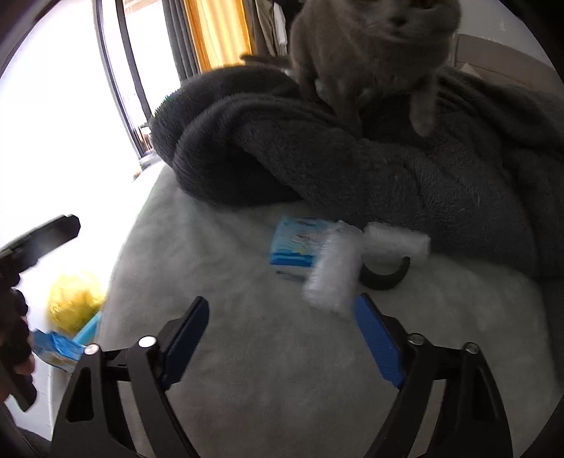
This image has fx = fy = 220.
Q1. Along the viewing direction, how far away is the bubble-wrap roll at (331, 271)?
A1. 147 mm

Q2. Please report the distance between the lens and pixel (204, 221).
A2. 258 mm

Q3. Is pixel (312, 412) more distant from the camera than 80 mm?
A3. Yep

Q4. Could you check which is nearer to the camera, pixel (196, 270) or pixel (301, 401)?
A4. Pixel (301, 401)

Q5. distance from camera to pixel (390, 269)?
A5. 175 mm

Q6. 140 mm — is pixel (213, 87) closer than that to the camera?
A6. Nope

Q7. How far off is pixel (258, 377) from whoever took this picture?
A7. 122 mm

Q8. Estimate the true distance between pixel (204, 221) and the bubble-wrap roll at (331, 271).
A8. 177 mm

